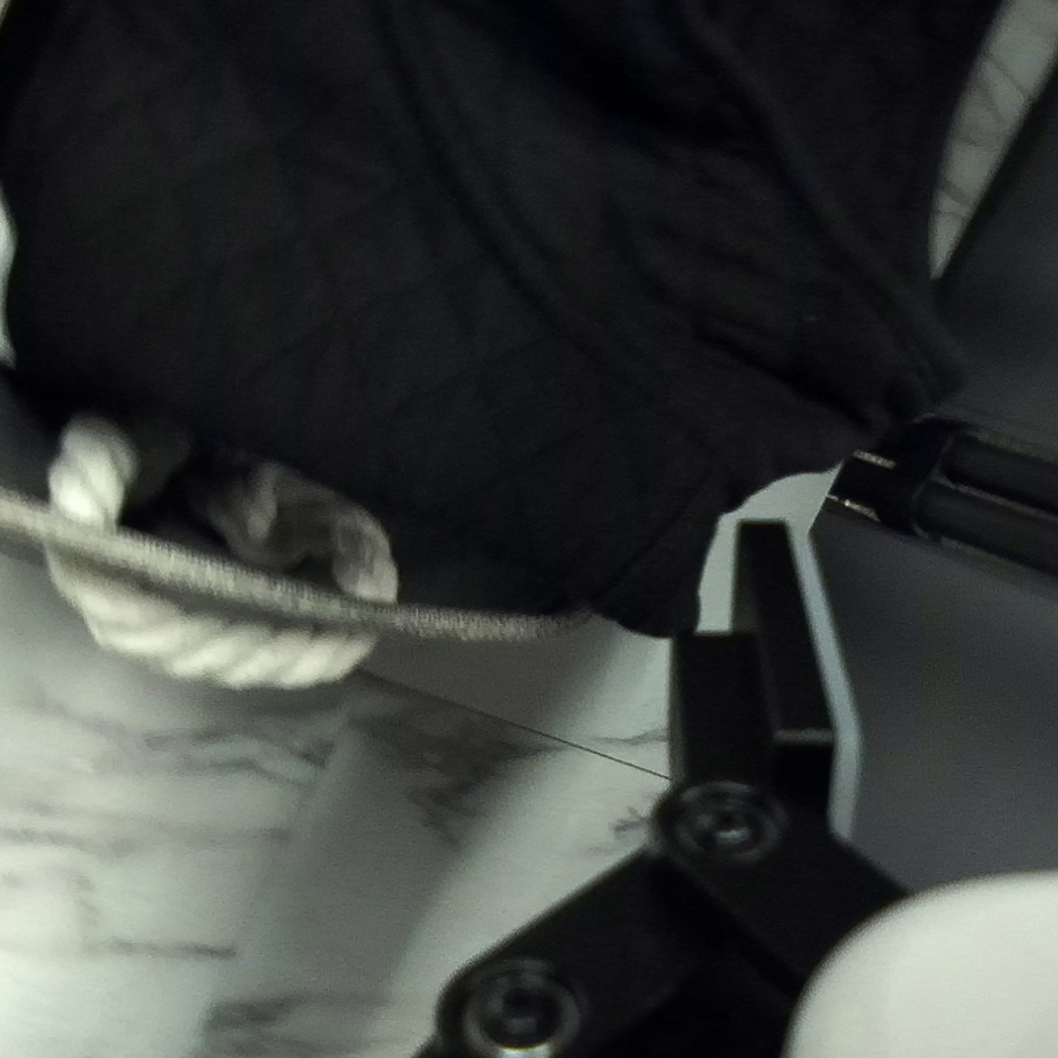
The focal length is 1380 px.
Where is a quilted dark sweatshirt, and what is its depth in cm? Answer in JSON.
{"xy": [464, 110], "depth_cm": 26.6}
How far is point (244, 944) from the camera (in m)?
0.467
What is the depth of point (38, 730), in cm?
40.8
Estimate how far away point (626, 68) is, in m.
0.264
